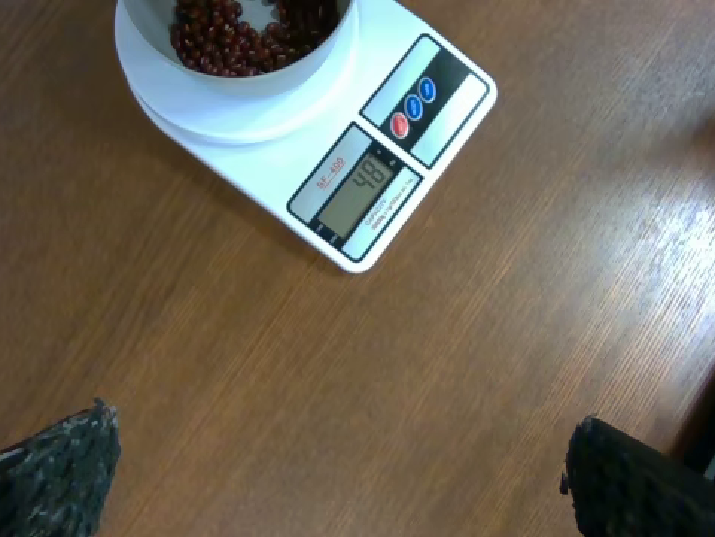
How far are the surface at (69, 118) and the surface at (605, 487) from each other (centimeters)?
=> 35.3
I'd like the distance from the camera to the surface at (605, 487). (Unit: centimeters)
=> 8.6
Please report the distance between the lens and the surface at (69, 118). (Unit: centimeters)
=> 31.3
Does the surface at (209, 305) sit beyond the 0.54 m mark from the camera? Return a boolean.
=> false
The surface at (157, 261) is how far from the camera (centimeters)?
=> 30.3
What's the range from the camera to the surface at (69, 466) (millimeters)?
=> 78
